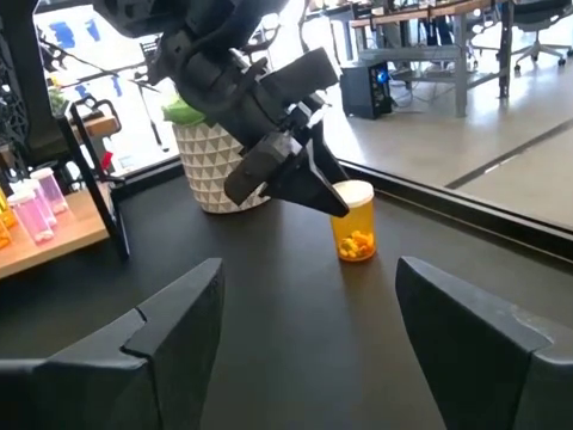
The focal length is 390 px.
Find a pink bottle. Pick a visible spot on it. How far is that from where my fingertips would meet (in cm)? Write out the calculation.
Where the fingertips would meet: at (320, 279), depth ≈ 10.9 cm
Pink bottle: at (24, 204), depth ≈ 44.7 cm
Forward = object depth - fingertip depth = 44.7 - 10.9 = 33.8 cm
Right of the fingertips ≈ -31.0 cm
Down from the fingertips ≈ -2.8 cm
Distance = √(forward² + right² + down²) = √(33.8² + (-31.0)² + (-2.8)²) = 45.9 cm
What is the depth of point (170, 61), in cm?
31.3
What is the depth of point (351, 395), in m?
0.246
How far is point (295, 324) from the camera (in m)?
0.315
